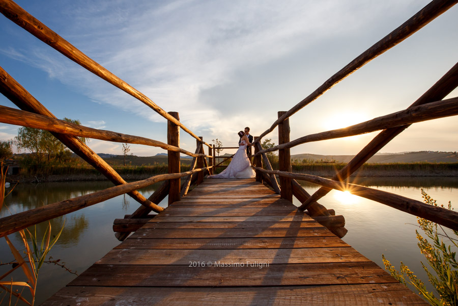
I need the width of the log handrail at <190, 177>.

around 0.10 metres

I need the width of the bridge support log at <174, 157>.

around 0.16 metres

Could you estimate how far the log handrail at <190, 177> is from the camera?

around 4.43 metres

